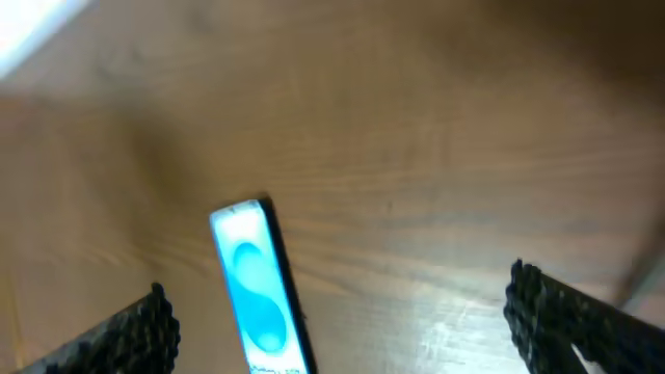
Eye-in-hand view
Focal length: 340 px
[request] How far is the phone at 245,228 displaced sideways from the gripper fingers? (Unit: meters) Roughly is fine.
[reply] left: 0.07
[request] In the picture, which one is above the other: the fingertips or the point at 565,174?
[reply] the point at 565,174
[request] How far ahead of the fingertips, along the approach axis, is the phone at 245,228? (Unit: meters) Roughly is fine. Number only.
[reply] 0.18
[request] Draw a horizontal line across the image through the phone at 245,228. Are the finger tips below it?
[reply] yes
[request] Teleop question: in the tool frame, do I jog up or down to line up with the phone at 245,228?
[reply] down
